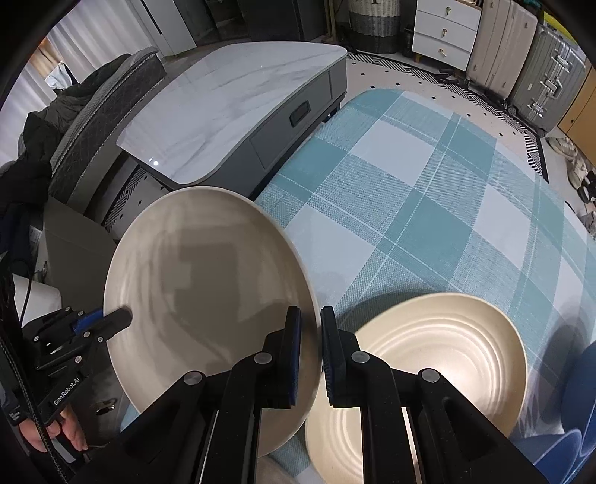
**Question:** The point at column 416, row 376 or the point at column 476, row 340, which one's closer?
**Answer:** Looks like the point at column 416, row 376.

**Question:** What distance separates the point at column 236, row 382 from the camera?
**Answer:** It's about 64 mm away.

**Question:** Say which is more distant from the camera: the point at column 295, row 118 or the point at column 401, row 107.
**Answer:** The point at column 295, row 118, by depth.

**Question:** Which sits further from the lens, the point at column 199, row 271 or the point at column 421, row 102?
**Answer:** I think the point at column 421, row 102.

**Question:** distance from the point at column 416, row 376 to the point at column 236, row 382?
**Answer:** I get 64 mm.

